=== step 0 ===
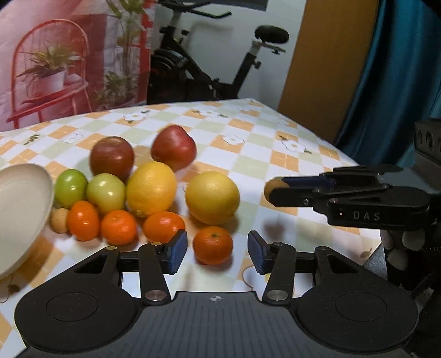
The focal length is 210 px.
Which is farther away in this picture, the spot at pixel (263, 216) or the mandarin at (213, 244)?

the spot at pixel (263, 216)

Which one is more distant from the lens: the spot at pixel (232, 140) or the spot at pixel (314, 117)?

the spot at pixel (314, 117)

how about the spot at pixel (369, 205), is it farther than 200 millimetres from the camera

nope

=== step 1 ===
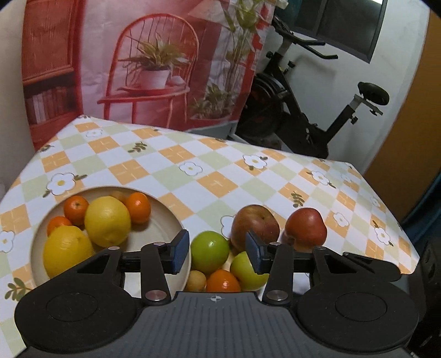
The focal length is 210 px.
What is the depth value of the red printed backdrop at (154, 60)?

690 millimetres

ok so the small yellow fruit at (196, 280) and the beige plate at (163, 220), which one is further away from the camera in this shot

the beige plate

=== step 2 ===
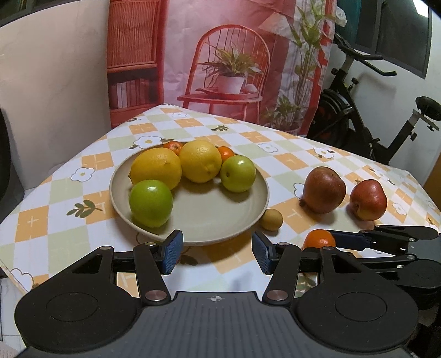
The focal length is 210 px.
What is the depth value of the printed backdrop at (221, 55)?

752 millimetres

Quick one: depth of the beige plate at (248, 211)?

245 millimetres

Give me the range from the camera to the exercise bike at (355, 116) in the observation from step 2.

1077 millimetres

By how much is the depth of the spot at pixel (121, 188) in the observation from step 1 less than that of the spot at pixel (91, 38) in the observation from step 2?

379 millimetres

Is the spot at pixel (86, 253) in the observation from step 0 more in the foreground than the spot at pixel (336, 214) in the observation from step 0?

nope

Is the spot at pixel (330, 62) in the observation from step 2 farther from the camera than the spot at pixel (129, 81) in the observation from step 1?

yep

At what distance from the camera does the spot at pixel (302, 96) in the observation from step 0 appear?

812 millimetres

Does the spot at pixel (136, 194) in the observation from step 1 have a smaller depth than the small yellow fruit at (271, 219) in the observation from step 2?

nope

